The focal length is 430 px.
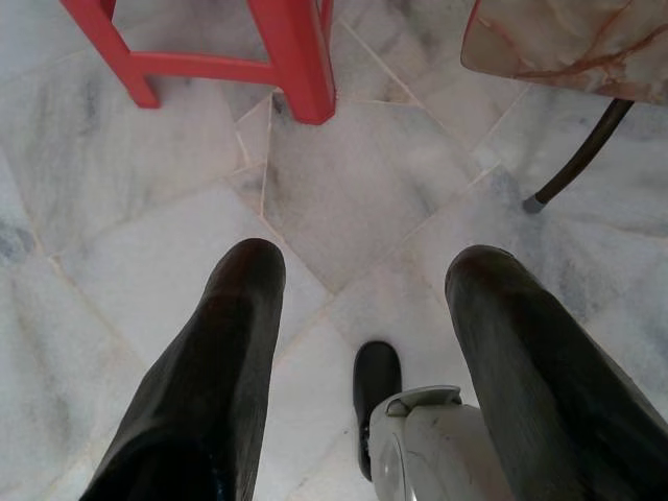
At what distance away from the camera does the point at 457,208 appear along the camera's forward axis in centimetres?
66.9

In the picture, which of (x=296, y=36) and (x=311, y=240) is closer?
(x=296, y=36)

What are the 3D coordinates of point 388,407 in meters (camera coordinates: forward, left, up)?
(0.383, -0.047, -0.143)

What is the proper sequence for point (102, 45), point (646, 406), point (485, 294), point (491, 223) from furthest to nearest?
point (491, 223) → point (102, 45) → point (485, 294) → point (646, 406)

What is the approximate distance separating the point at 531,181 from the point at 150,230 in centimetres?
61.8

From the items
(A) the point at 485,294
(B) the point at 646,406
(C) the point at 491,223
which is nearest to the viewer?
(B) the point at 646,406

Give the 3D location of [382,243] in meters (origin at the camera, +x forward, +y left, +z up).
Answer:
(0.665, -0.071, 0.010)

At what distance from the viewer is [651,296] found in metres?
0.64

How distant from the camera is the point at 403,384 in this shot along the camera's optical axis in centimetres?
63.5

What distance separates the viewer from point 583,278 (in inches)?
25.60

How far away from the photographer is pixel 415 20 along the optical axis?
714 millimetres

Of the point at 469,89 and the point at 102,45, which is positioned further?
the point at 469,89

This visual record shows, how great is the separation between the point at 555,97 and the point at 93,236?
31.14 inches

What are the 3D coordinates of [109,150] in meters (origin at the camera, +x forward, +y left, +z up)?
(0.708, 0.383, 0.167)

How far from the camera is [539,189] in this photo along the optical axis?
2.194 ft

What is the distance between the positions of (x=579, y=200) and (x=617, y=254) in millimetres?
100

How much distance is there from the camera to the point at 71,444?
65.4 cm

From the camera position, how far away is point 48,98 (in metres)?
0.73

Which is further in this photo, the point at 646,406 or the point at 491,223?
the point at 491,223

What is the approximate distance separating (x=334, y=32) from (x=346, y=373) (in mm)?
562

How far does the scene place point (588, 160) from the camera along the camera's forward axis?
546 mm

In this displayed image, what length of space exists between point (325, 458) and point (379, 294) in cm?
25.7
